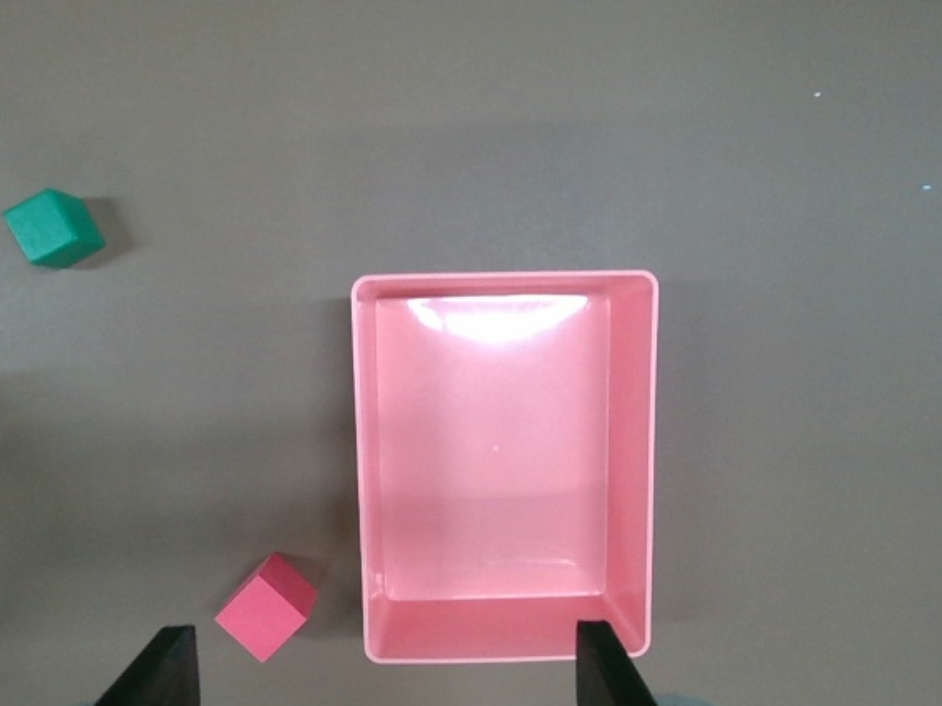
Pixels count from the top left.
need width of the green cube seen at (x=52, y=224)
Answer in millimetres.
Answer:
65 millimetres
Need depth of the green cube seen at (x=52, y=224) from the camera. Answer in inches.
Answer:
21.3 inches
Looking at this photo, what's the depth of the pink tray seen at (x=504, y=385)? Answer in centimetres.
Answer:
60.6 centimetres
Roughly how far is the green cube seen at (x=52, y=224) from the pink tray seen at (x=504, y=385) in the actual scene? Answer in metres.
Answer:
0.420 metres
